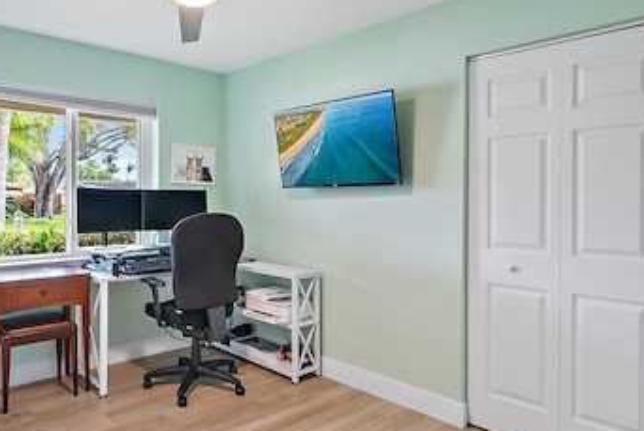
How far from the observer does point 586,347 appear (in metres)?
2.56

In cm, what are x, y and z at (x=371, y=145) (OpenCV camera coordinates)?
(27, -42, 314)

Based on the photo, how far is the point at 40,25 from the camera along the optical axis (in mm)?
2932

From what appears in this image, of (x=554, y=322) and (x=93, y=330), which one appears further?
(x=93, y=330)

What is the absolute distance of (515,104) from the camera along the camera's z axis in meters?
2.74

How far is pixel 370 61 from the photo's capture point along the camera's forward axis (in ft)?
10.7

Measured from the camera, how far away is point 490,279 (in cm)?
284

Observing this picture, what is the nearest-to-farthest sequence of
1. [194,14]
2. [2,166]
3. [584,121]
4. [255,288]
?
1. [194,14]
2. [584,121]
3. [2,166]
4. [255,288]

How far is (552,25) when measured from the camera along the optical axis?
257 centimetres

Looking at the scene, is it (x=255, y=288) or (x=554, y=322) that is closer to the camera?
(x=554, y=322)

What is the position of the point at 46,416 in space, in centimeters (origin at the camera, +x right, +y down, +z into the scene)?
(-155, 113, 264)

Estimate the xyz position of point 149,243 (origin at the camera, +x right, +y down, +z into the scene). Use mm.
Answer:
(-1386, 224, 3868)

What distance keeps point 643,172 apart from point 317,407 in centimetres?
202

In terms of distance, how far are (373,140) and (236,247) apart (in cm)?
106

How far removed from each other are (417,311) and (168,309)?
58.9 inches

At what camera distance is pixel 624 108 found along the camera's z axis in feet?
7.97

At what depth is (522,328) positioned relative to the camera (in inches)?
108

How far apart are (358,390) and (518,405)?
97cm

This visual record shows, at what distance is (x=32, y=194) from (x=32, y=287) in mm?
805

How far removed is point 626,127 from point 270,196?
90.4 inches

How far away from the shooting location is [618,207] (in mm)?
2456

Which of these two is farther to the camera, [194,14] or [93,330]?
[93,330]

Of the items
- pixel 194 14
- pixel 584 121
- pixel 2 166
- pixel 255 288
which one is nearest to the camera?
pixel 194 14
